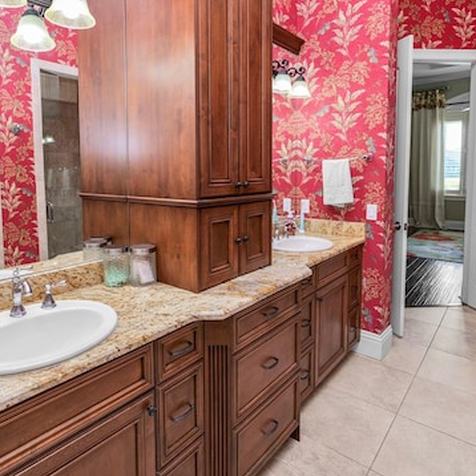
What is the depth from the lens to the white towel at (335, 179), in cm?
266.6
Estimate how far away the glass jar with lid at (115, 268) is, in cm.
159.7
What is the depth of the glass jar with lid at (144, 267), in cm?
158.8
